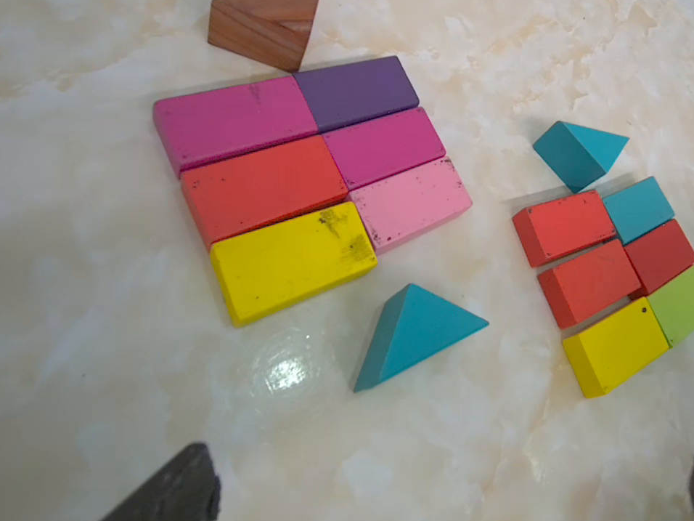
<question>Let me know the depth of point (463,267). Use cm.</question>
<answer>Around 24.7 cm.</answer>
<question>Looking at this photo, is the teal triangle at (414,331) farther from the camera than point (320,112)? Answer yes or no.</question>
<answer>No</answer>
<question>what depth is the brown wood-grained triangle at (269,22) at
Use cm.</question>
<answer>Approximately 22.3 cm.</answer>
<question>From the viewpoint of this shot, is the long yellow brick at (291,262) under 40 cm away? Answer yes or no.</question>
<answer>Yes</answer>
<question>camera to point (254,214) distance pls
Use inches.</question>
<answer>8.2 in from the camera.</answer>
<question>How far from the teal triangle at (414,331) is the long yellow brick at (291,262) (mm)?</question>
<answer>Roughly 56 mm in a straight line.</answer>
